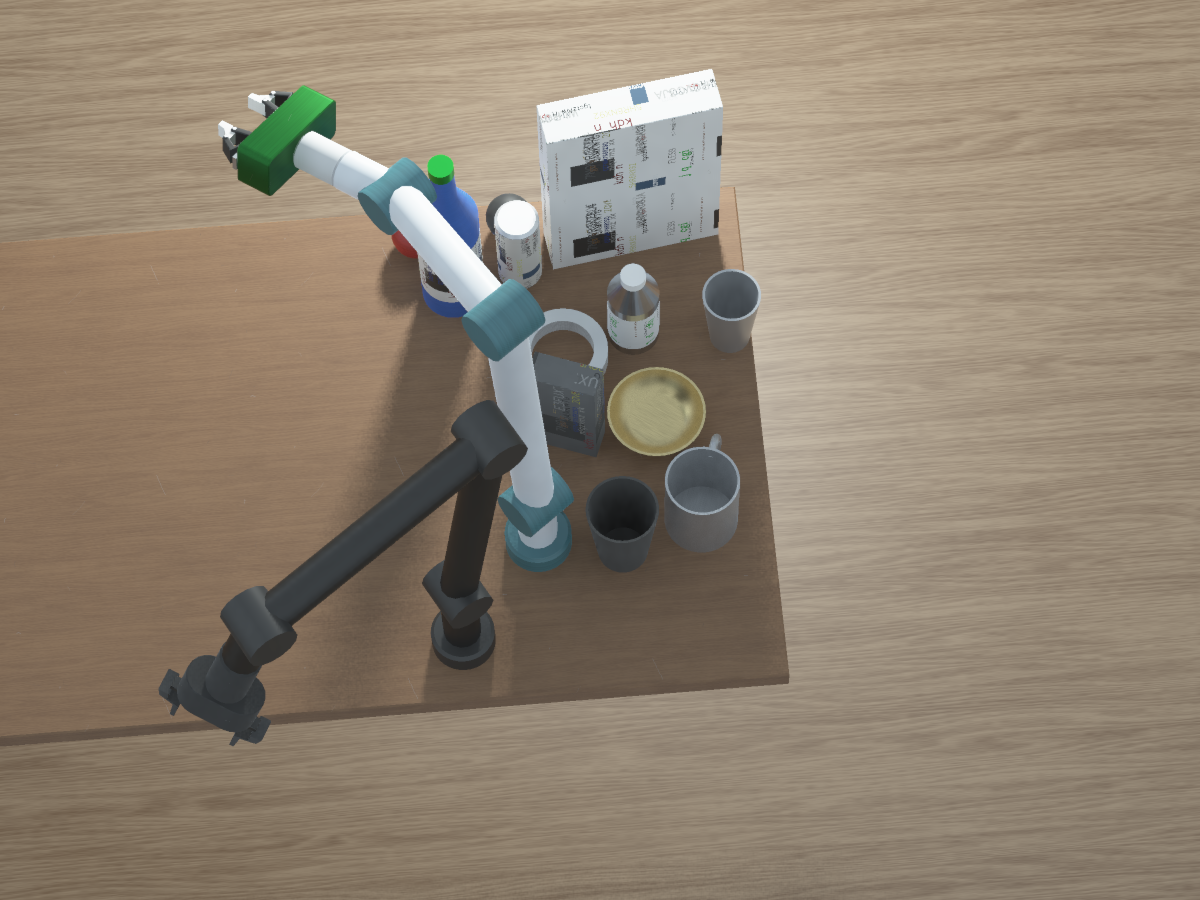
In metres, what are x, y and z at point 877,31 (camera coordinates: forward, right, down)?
(5.141, 0.415, -0.626)

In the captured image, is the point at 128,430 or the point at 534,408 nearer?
the point at 534,408

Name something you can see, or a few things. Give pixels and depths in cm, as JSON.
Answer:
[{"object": "bottle", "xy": [633, 310], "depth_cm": 403.4}, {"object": "cup", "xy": [622, 521], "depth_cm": 401.7}]

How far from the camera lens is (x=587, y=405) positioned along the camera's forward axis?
3949mm

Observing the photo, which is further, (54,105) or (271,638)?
(54,105)

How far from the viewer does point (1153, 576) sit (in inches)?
187.41

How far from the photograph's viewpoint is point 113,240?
4.205m

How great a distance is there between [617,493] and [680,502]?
0.360 feet

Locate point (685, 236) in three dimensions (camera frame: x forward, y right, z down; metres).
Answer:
(4.182, 0.104, -0.260)

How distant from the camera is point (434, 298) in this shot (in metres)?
4.122

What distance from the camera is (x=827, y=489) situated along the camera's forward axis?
482.3 cm

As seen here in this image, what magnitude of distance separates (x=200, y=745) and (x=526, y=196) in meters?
0.957

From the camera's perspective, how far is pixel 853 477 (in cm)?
483.0

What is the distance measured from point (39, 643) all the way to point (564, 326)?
72.9cm

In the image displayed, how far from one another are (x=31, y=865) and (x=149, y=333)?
859 millimetres

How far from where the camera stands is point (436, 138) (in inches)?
199.69

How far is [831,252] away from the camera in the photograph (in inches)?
196.18

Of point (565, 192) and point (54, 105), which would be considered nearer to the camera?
point (565, 192)
